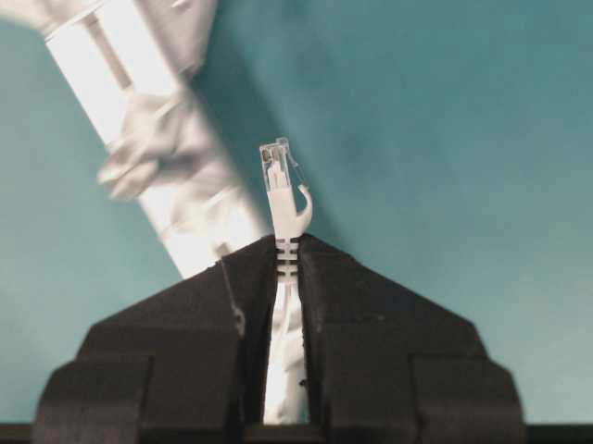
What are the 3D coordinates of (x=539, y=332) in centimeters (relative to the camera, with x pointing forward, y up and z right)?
(23.1, -3.9, 9.5)

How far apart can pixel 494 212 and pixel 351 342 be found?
0.527 feet

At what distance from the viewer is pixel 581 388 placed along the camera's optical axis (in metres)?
0.233

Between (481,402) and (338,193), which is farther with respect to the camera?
(338,193)

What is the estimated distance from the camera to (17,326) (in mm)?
234

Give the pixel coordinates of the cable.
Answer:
[283,208]

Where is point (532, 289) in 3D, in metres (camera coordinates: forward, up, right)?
(0.230, -0.023, 0.091)

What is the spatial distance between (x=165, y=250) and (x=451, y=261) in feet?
0.358

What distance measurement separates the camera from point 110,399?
0.231 feet

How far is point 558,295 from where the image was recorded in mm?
230

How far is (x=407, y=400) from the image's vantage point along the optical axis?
7.4 centimetres

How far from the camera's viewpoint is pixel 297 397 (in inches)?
7.92

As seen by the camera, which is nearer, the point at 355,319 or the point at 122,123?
the point at 355,319

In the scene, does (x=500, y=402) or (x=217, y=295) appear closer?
(x=500, y=402)

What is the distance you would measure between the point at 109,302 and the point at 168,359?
16.4cm

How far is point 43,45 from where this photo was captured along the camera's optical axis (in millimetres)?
224

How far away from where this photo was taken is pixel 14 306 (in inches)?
9.19

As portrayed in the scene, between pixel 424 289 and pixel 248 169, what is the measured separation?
0.266ft
